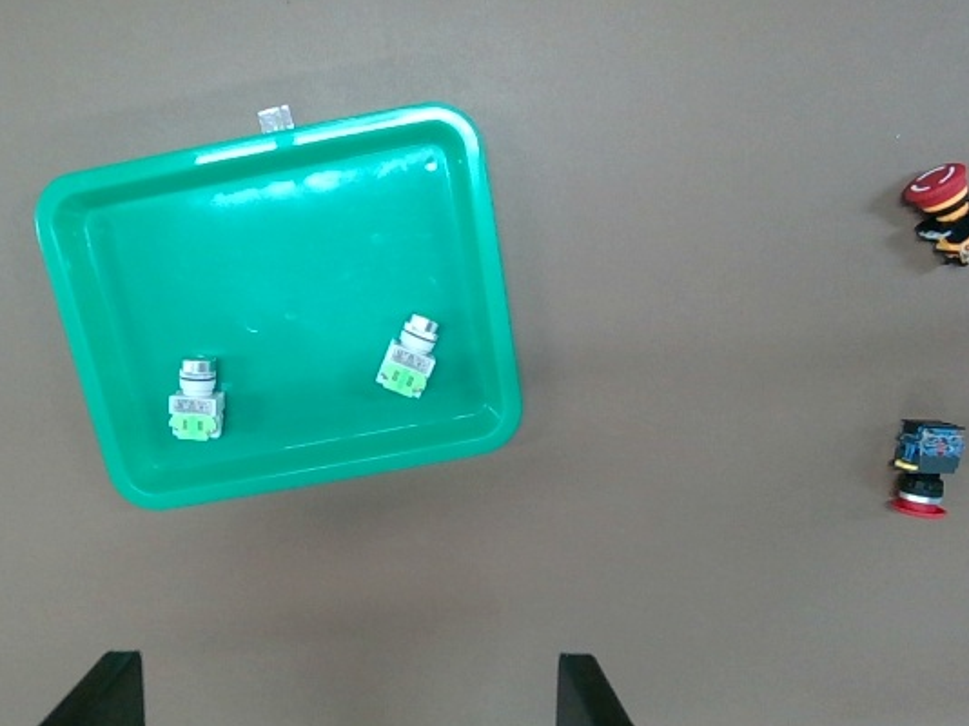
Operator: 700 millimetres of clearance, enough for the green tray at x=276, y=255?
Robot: yes
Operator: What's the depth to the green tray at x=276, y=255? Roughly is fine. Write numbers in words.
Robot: five hundred forty-six millimetres
